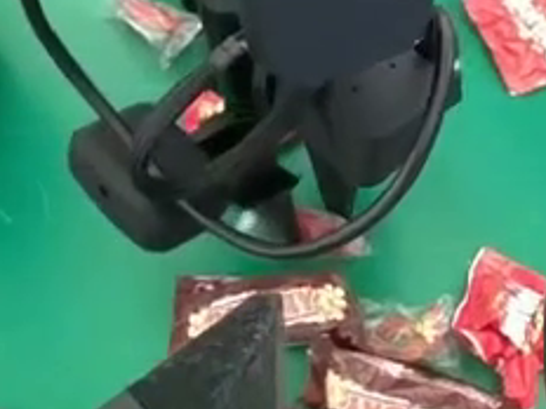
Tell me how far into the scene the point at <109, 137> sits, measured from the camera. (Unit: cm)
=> Roughly 31.4 centimeters.
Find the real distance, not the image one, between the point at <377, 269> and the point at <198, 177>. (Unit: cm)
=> Roughly 13.5 centimeters.
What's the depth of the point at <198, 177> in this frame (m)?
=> Roughly 0.300 meters.
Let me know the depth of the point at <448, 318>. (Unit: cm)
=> Roughly 36.5 centimeters.
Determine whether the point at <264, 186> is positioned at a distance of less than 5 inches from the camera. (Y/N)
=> N.
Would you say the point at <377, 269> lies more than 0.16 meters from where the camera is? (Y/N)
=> Y.
